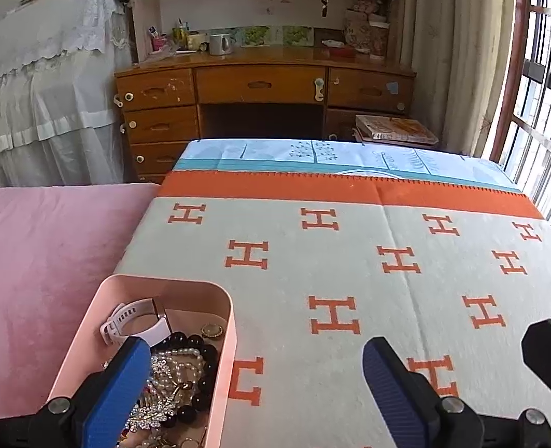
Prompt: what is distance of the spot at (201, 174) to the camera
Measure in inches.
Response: 19.8 inches

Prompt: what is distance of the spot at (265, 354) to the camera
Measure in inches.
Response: 10.1 inches

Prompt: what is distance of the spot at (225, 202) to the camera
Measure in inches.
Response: 17.2 inches

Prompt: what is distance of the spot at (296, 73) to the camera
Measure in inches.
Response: 43.1 inches

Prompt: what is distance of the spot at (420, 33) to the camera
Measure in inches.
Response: 39.8 inches

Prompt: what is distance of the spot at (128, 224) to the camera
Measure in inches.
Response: 23.8 inches

